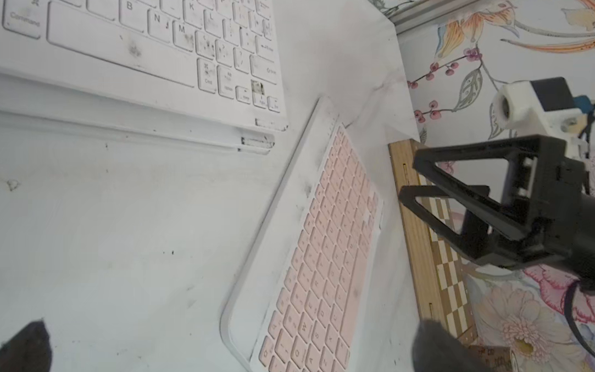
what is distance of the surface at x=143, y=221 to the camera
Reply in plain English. Around 7.3 inches.
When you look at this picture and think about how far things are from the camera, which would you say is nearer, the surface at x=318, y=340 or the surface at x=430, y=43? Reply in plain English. The surface at x=318, y=340 is closest.
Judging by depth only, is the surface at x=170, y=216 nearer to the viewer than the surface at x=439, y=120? yes
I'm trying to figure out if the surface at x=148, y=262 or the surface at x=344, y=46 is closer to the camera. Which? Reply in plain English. I'd say the surface at x=148, y=262.
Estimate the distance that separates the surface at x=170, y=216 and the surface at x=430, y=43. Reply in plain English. Approximately 26.2 inches.
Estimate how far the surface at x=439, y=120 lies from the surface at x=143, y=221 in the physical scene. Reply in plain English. About 25.1 inches.
